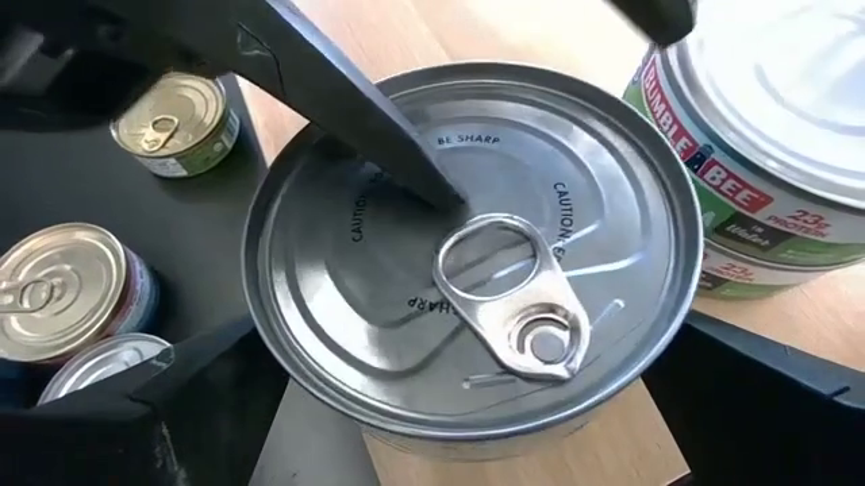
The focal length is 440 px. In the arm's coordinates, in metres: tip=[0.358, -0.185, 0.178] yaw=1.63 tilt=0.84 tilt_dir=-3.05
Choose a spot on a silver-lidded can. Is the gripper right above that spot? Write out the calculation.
Silver-lidded can: pixel (466, 272)
Spot straight below the gripper: (472, 318)
Gap right in the image ~ -0.002 m
Gap up in the image ~ 0.003 m
Image right, in the arm's axes = (cos(yaw), sin(yaw)) = (cos(1.63), sin(1.63)) = (-0.059, 0.998)
Image up, in the arm's axes = (-sin(yaw), cos(yaw)) = (-0.998, -0.059)
Move = gap right * image right + gap up * image up = -0.002 * (-0.059, 0.998) + 0.003 * (-0.998, -0.059) = (-0.003, -0.002) m
Target = tip + move = (0.358, -0.185) + (-0.003, -0.002) = (0.355, -0.187) m
Length of the move = sqrt((-0.003)**2 + (-0.002)**2) = 0.004 m
Lined up (within 0.02 m)? 0.004 < 0.02, so yes
